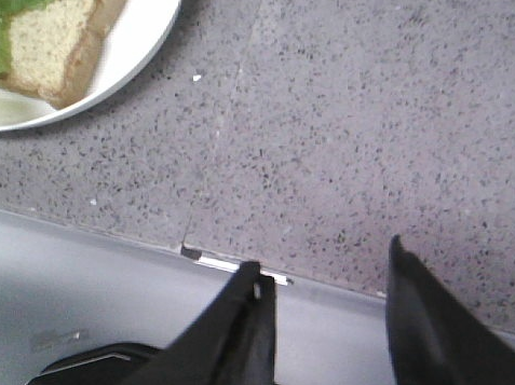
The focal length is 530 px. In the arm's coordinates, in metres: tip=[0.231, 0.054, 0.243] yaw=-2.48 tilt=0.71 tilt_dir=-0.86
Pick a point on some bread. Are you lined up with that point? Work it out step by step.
Bread: pixel (56, 40)
Spot straight below the gripper: (342, 322)
Error right in the image ~ -0.133 m
Error up in the image ~ 0.132 m
Image right, in the arm's axes = (cos(yaw), sin(yaw)) = (cos(-2.48), sin(-2.48)) = (-0.789, -0.614)
Image up, in the arm's axes = (-sin(yaw), cos(yaw)) = (0.614, -0.789)
Move = error right * image right + error up * image up = -0.133 * (-0.789, -0.614) + 0.132 * (0.614, -0.789) = (0.186, -0.022) m
New position = tip + move = (0.231, 0.054) + (0.186, -0.022) = (0.417, 0.032) m
Distance to move = sqrt(0.186**2 + (-0.022)**2) = 0.187 m
Lined up (within 0.02 m)? 0.187 >= 0.02, so no
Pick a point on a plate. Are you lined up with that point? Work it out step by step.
Plate: pixel (143, 26)
Spot straight below the gripper: (342, 322)
Error right in the image ~ -0.096 m
Error up in the image ~ 0.145 m
Image right, in the arm's axes = (cos(yaw), sin(yaw)) = (cos(-2.48), sin(-2.48)) = (-0.789, -0.614)
Image up, in the arm's axes = (-sin(yaw), cos(yaw)) = (0.614, -0.789)
Move = error right * image right + error up * image up = -0.096 * (-0.789, -0.614) + 0.145 * (0.614, -0.789) = (0.165, -0.055) m
New position = tip + move = (0.231, 0.054) + (0.165, -0.055) = (0.396, -0.001) m
Distance to move = sqrt(0.165**2 + (-0.055)**2) = 0.174 m
Lined up (within 0.02 m)? 0.174 >= 0.02, so no
